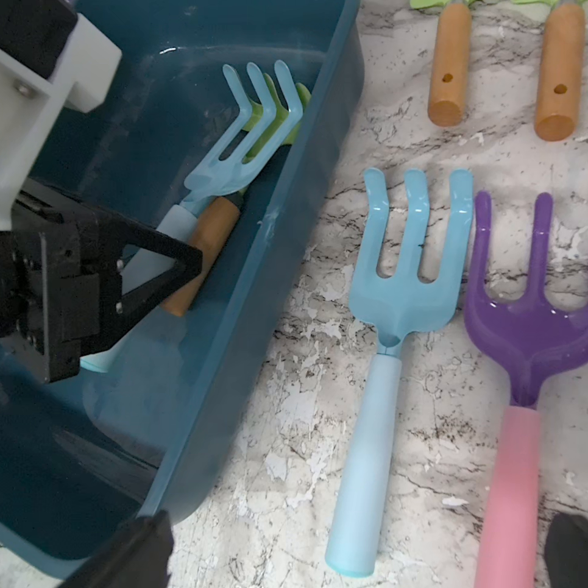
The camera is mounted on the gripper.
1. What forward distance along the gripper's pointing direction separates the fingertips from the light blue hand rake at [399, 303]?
about 15.3cm
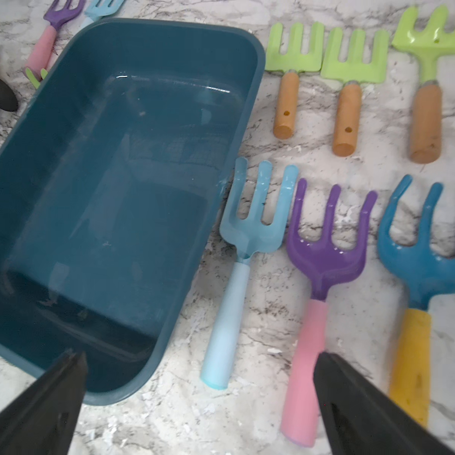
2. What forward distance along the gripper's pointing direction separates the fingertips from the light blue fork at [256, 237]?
about 16.4cm
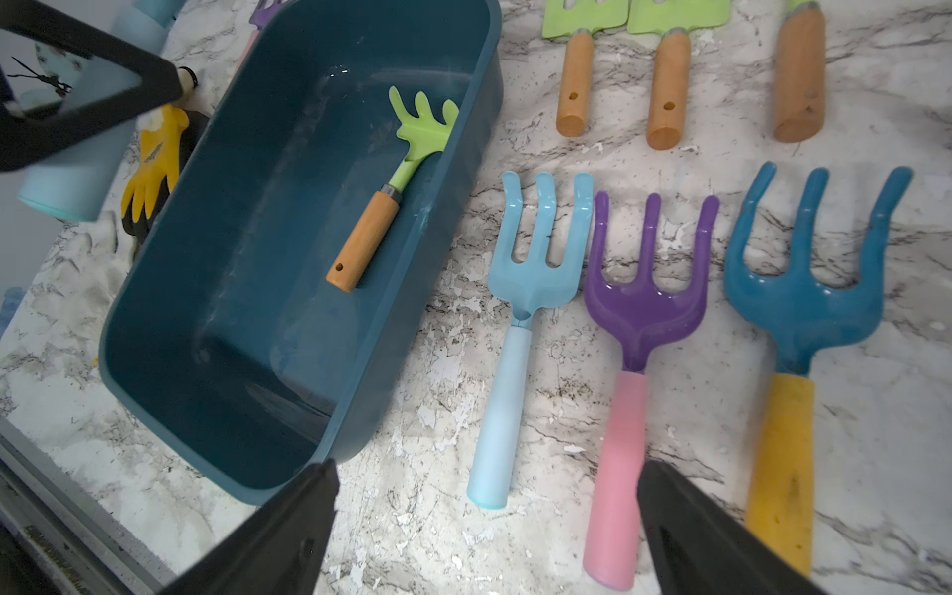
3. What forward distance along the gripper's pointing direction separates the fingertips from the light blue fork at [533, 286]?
about 14.9cm
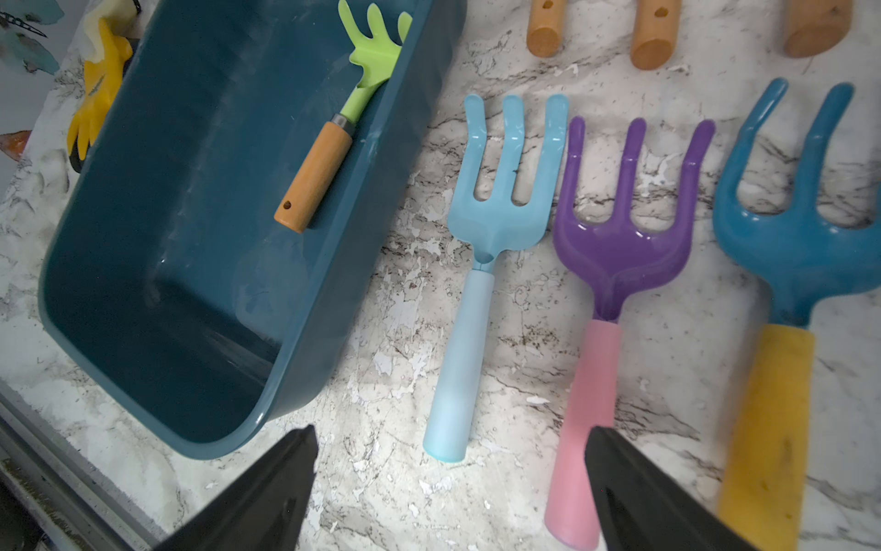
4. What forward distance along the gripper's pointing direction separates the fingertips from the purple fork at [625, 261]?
about 9.3cm
